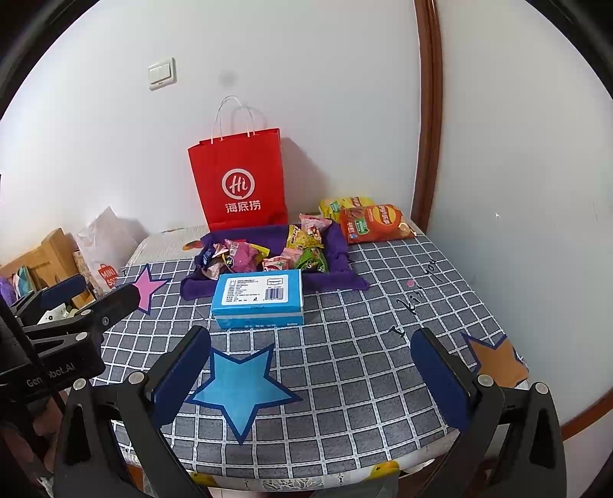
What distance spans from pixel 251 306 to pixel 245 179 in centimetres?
33.3

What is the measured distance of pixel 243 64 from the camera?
1.484ft

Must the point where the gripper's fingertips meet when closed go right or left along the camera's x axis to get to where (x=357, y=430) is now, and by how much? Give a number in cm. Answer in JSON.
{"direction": "right", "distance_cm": 6.1}

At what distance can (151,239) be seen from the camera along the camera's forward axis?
0.660 m

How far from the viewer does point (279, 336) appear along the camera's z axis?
0.382 metres

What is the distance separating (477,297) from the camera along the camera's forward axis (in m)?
0.415

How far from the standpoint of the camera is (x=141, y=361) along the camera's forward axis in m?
0.322

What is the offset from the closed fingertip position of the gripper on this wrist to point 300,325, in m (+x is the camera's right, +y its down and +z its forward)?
(-0.020, 0.076, 0.267)

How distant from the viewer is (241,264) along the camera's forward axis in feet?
1.531

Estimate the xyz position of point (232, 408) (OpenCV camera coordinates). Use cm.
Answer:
(-11.3, 21.1, 27.5)

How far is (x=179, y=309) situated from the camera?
431 millimetres

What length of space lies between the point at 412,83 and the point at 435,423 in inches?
33.40

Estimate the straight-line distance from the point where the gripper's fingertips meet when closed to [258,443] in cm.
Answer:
24.1

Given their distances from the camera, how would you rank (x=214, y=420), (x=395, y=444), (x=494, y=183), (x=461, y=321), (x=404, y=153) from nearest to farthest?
(x=395, y=444), (x=214, y=420), (x=461, y=321), (x=494, y=183), (x=404, y=153)

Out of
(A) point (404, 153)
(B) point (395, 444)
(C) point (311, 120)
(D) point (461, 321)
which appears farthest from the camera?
(A) point (404, 153)

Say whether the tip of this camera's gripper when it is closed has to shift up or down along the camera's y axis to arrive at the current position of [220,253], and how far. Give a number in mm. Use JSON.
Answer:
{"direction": "up", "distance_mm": 50}

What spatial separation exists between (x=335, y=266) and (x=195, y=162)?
42.0cm

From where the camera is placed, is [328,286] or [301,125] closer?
[328,286]

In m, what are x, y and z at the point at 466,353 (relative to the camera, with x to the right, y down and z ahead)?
(0.267, 0.160, 0.317)

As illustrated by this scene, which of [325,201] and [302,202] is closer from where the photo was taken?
[325,201]

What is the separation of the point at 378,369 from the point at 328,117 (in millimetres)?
638

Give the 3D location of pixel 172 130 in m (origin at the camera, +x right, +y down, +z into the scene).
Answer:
(-0.403, -0.378, 0.520)

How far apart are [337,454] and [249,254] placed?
1.321ft

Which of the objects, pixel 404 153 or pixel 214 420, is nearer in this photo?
pixel 214 420

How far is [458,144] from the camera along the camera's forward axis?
52.6 cm

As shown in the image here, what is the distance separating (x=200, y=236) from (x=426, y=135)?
78.4 cm

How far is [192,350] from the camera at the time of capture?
0.285 feet
